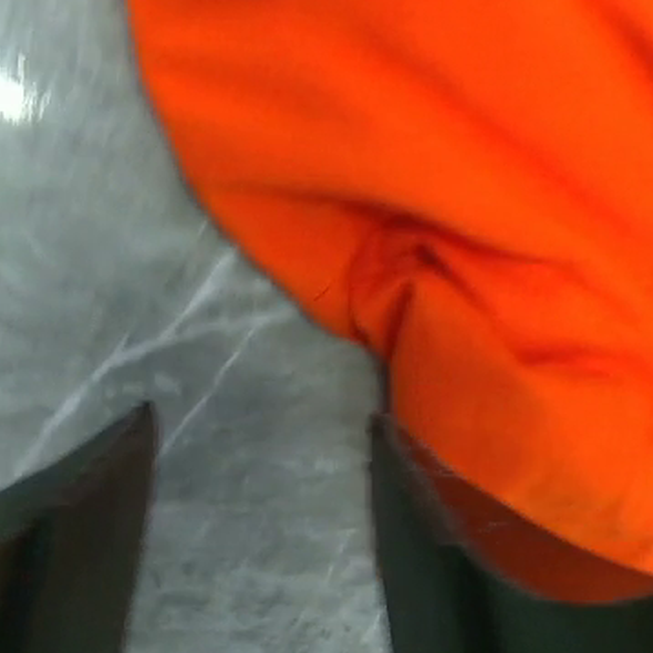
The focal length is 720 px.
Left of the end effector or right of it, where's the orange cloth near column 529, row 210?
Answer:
right
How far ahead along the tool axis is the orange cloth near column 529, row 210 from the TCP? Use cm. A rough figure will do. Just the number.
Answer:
9
